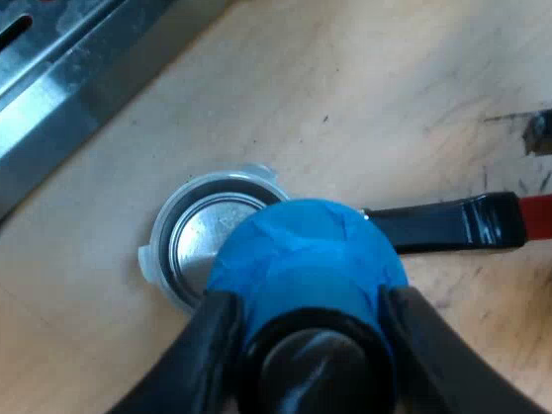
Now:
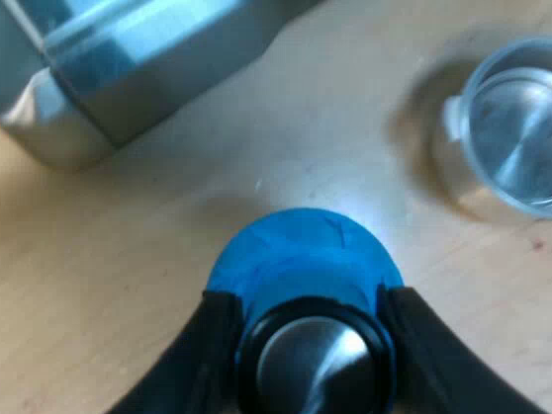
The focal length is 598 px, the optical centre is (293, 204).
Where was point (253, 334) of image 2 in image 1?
moved
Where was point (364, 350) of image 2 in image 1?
moved
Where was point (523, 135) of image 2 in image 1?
hidden
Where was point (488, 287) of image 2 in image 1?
hidden
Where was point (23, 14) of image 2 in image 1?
out of view
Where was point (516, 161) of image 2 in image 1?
hidden
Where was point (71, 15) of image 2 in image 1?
out of view
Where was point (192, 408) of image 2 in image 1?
on the gripper
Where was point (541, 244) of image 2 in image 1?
hidden
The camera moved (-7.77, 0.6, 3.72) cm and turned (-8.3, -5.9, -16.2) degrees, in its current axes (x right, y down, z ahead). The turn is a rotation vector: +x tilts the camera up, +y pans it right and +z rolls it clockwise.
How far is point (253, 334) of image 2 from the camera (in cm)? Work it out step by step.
Same point in image 1: it moved, so can't triangulate
Depth by eye ≈ 9.4 cm
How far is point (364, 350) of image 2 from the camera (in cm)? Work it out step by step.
Same point in image 1: it moved, so can't triangulate
Depth by eye ≈ 9.3 cm
